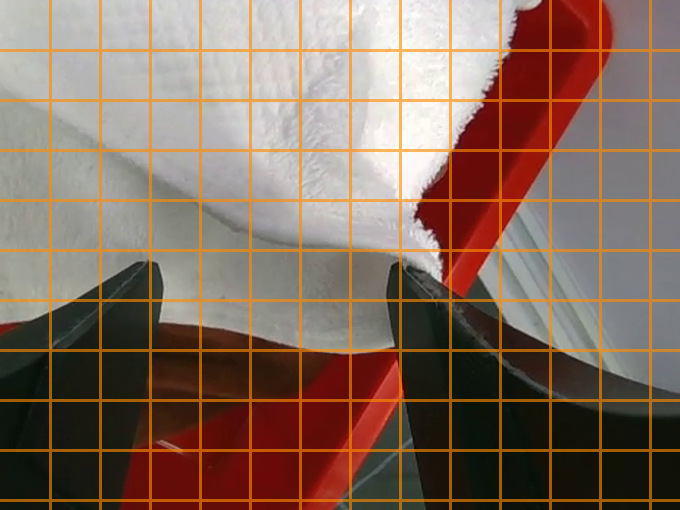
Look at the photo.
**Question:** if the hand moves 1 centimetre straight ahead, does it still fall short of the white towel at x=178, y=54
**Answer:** yep

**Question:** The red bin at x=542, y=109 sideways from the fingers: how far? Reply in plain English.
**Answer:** The TCP must translate sideways to align with the red bin at x=542, y=109, by 11.0 centimetres right.

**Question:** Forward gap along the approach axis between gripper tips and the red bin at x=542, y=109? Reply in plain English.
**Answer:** The forward offset of the red bin at x=542, y=109 from the gripper's fingertips along the gripper's axis is 10.2 centimetres.

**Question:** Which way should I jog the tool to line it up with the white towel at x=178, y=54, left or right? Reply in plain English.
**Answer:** To bring the tool in line with the white towel at x=178, y=54, nudge it left.

